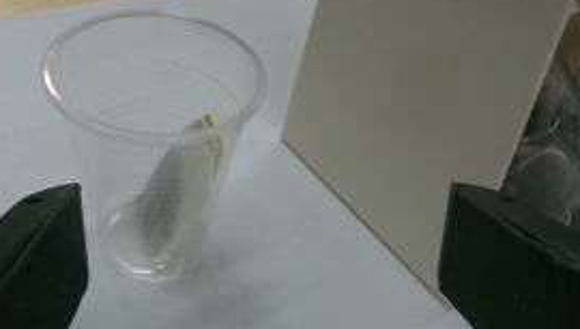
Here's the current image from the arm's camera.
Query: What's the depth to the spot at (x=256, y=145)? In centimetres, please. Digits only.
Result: 27
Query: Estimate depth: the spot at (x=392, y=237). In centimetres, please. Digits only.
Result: 23
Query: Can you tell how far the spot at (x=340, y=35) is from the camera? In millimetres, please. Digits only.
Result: 212
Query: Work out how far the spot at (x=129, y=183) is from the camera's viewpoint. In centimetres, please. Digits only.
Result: 14
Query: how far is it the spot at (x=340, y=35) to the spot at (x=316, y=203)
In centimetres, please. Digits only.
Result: 9
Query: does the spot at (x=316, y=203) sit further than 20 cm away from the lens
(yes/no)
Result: Yes
